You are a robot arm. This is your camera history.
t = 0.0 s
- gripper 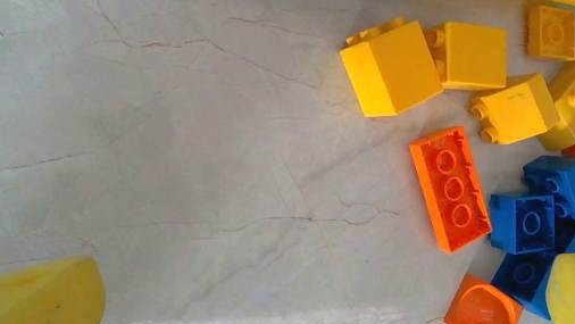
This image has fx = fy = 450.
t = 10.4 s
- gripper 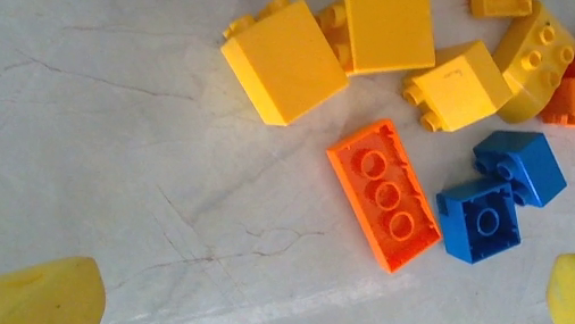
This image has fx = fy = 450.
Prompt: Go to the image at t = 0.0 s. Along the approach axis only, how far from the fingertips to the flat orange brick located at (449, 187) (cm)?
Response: The flat orange brick located at (449, 187) is 14 centimetres ahead.

